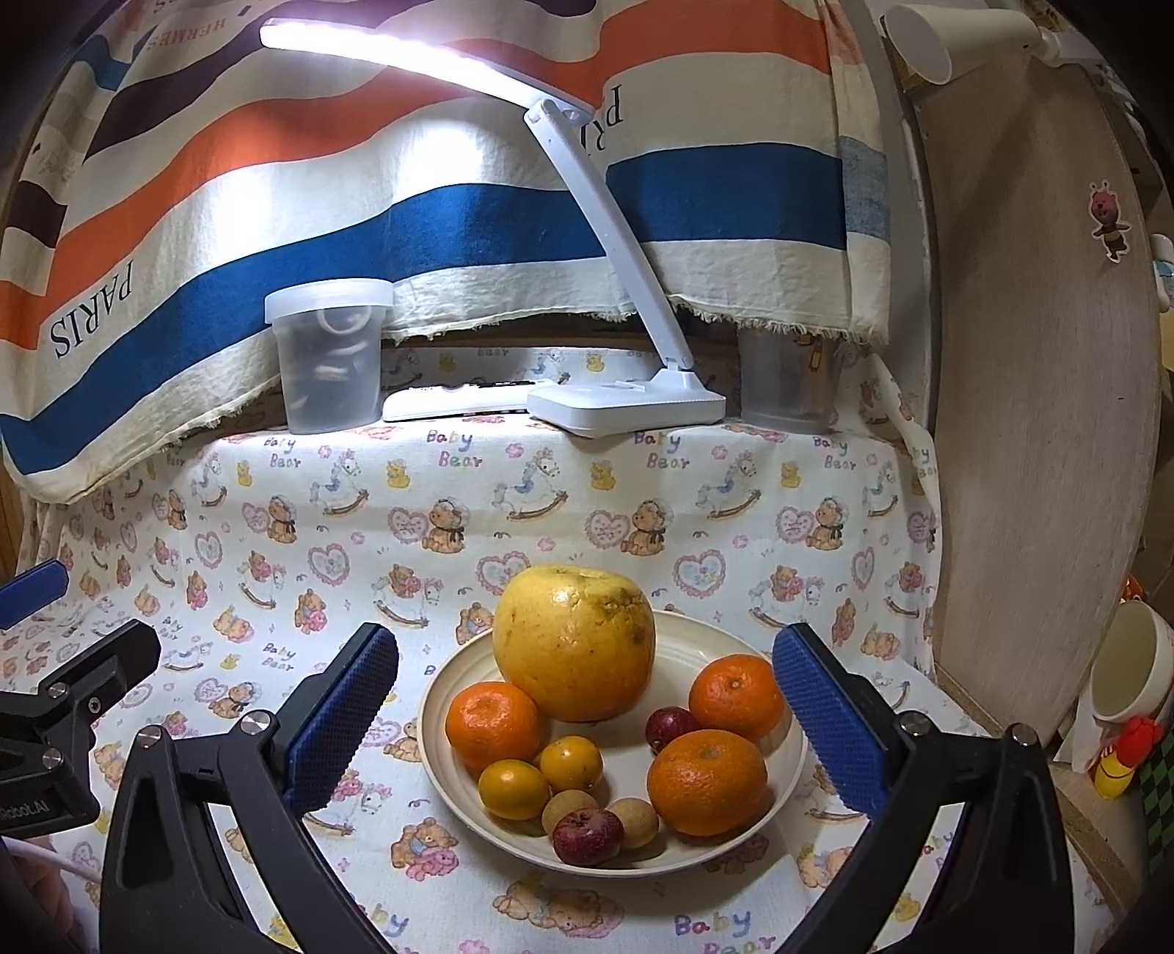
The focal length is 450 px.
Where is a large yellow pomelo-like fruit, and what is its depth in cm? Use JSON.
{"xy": [572, 630], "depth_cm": 19.9}
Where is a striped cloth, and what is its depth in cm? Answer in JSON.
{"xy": [422, 180], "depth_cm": 25.4}
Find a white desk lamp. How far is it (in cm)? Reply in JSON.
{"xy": [674, 398], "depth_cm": 29.1}
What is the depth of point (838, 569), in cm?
27.8
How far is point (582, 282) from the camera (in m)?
0.352
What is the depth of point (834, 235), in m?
0.203
